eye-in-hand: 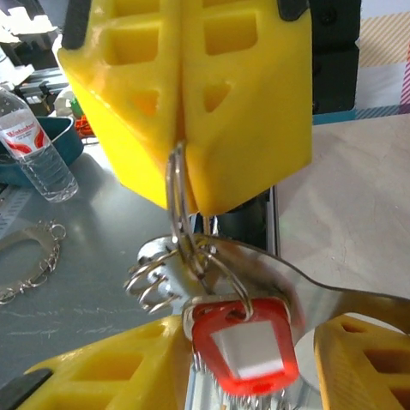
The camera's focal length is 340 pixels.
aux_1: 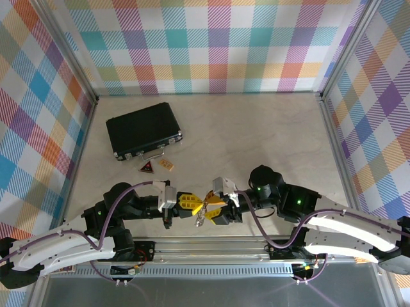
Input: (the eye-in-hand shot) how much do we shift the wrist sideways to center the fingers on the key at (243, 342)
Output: 0.2 centimeters to the left
